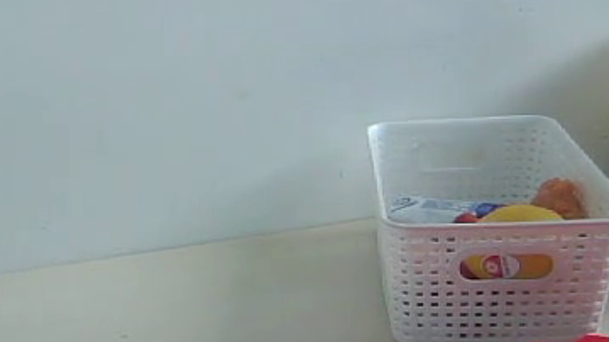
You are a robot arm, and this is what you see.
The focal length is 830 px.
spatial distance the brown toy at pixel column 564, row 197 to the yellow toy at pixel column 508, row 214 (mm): 78
